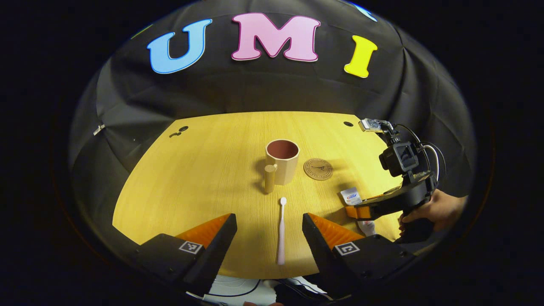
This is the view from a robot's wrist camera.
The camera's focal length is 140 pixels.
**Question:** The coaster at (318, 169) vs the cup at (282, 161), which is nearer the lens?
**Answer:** The cup.

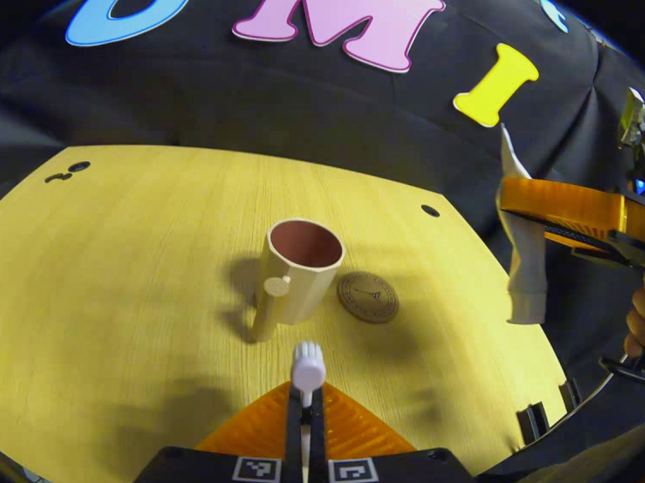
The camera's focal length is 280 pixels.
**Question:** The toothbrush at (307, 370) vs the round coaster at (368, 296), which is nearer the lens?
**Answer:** The toothbrush.

